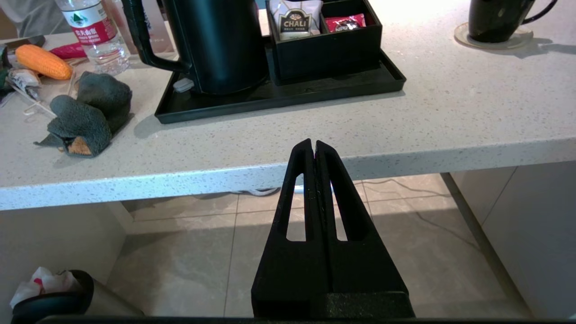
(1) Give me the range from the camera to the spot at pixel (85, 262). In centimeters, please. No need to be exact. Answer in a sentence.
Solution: From where the picture was taken, the spot at pixel (85, 262) is about 115cm away.
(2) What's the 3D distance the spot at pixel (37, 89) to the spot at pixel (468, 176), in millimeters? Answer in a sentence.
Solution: The spot at pixel (468, 176) lies at a distance from the spot at pixel (37, 89) of about 1384mm.
